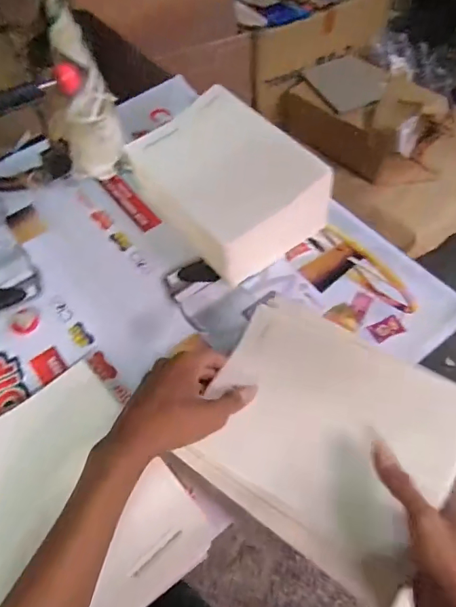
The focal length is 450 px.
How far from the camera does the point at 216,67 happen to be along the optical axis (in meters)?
1.451

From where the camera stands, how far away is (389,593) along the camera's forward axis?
32.8cm

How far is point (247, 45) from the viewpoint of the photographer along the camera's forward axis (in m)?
1.468

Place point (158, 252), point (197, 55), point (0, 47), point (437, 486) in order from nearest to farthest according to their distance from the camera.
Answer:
1. point (437, 486)
2. point (0, 47)
3. point (158, 252)
4. point (197, 55)

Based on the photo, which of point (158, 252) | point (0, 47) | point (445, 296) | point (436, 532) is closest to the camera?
point (436, 532)

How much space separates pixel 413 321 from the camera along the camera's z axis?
0.507m

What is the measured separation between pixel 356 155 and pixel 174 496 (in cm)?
146.8

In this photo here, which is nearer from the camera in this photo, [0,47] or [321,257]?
[0,47]

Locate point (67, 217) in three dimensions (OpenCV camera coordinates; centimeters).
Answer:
(-22.3, -12.0, 62.4)

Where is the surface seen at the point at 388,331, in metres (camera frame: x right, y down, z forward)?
(0.182, 0.032, 0.503)

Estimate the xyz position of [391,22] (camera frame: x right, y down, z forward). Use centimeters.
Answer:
(60.7, -104.1, 165.1)

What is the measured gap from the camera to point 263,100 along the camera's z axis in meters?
1.797

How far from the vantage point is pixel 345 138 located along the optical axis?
1.593 m

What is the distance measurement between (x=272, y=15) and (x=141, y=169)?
4.527ft

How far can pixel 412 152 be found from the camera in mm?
1657

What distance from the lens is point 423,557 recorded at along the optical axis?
0.316 meters

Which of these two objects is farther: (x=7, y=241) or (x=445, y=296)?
(x=7, y=241)

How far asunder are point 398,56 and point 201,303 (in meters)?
1.647

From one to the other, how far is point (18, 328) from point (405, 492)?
44.2 cm

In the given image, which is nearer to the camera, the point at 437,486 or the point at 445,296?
the point at 437,486

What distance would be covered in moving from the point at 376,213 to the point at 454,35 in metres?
0.764

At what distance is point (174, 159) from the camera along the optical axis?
1.906 feet

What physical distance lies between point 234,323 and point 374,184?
1222mm
